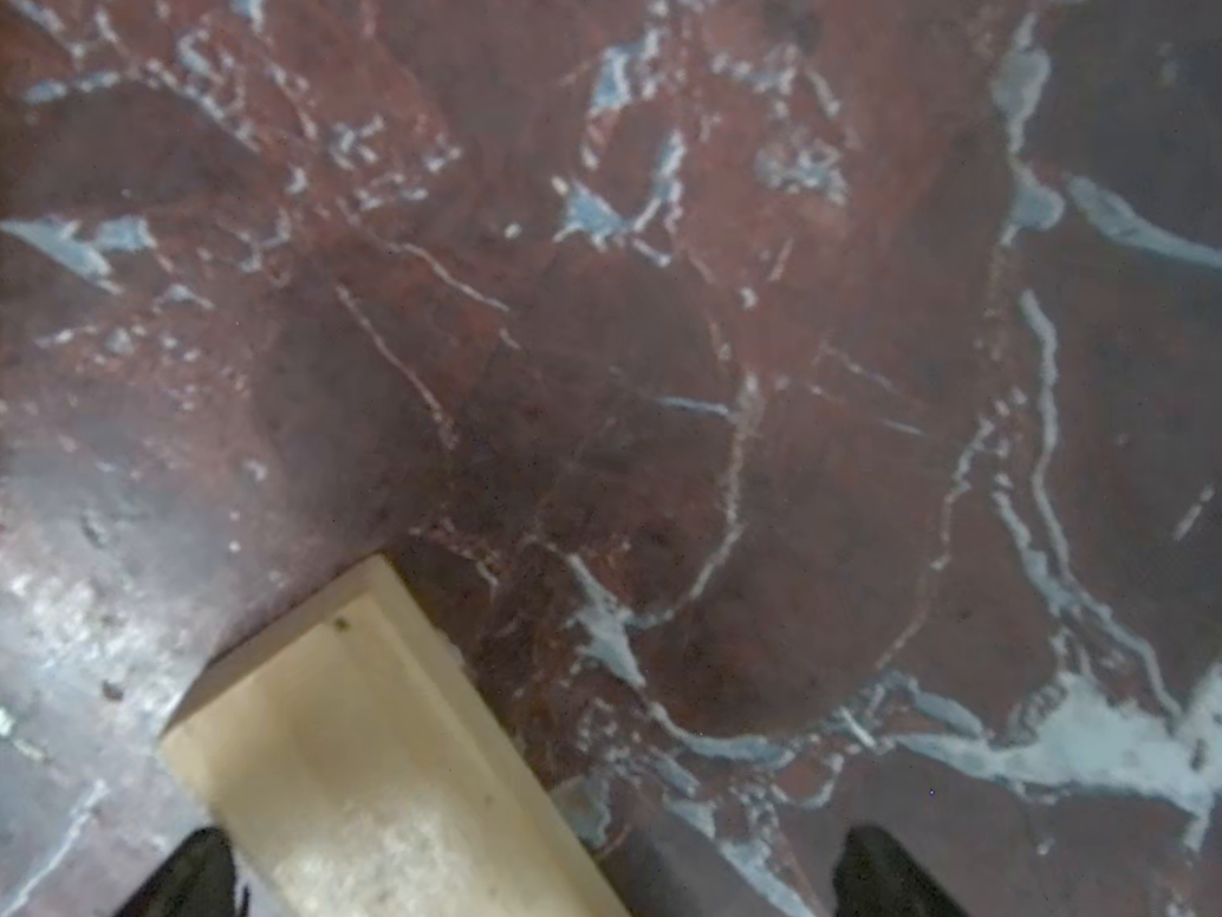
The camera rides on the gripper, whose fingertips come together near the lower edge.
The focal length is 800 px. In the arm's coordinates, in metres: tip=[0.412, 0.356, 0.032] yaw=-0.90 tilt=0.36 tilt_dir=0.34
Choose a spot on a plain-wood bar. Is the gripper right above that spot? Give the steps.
Plain-wood bar: pixel (448, 857)
Going straight down, the gripper lands at: (537, 863)
Gap right in the image ≈ -0.010 m
Gap up in the image ≈ 0.002 m
Image right, in the arm's axes = (cos(yaw), sin(yaw)) = (cos(-0.90), sin(-0.90)) = (0.622, -0.783)
Image up, in the arm's axes = (-sin(yaw), cos(yaw)) = (0.783, 0.622)
Move = gap right * image right + gap up * image up = -0.010 * (0.622, -0.783) + 0.002 * (0.783, 0.622) = (-0.005, 0.009) m
Target = tip + move = (0.412, 0.356) + (-0.005, 0.009) = (0.407, 0.365) m
Length of the move = sqrt((-0.005)^2 + 0.009^2) = 0.010 m
Lined up (within 0.02 m)? 0.010 < 0.02, so yes
